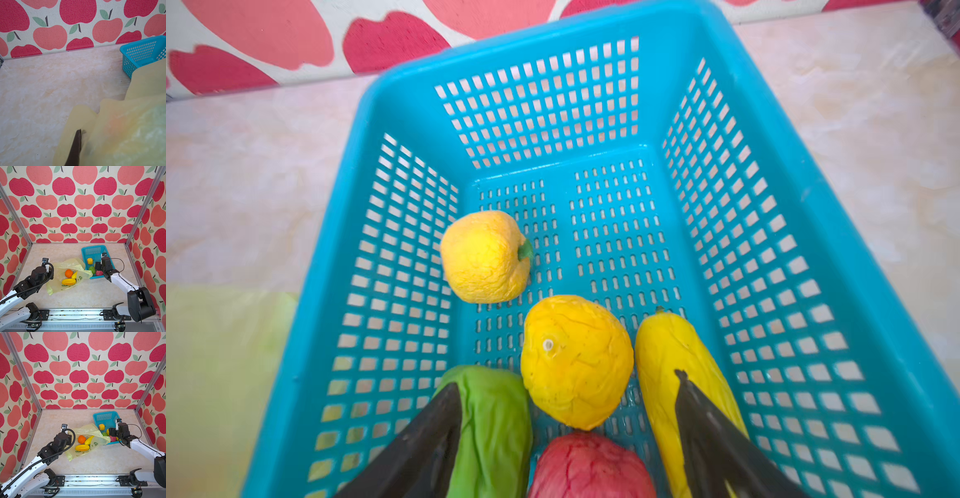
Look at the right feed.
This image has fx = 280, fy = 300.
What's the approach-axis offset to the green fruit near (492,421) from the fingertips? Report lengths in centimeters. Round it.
3 centimeters forward.

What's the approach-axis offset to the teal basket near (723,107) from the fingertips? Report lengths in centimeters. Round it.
13 centimeters forward.

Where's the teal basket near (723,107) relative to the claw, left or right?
From what I can see, right.

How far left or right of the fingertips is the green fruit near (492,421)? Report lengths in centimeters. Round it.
Approximately 4 centimeters left.

